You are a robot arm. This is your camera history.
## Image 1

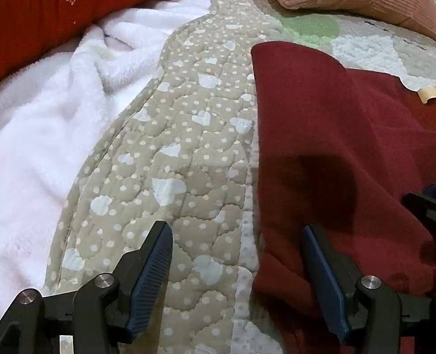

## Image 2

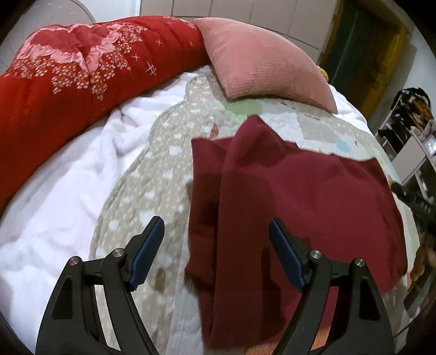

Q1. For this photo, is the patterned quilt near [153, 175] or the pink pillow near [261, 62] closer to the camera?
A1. patterned quilt

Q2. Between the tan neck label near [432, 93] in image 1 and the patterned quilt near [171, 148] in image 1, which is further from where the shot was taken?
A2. tan neck label

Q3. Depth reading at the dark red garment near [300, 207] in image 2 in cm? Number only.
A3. 16.8

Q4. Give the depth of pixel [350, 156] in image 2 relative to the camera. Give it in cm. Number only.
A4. 28.4

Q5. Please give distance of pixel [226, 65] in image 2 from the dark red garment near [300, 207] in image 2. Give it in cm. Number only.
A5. 29.6

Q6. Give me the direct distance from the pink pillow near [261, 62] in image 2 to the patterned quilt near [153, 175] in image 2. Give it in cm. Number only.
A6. 28.9

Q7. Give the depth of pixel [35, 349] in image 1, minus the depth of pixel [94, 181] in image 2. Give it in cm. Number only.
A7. -11.8

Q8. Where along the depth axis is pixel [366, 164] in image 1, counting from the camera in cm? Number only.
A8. 13.6

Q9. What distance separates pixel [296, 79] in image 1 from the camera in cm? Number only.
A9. 14.0

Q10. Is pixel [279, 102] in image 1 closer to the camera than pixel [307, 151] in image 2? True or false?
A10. true

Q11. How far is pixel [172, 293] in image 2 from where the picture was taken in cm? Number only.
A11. 11.8

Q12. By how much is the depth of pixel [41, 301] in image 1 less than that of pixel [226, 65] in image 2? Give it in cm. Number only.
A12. 21.7

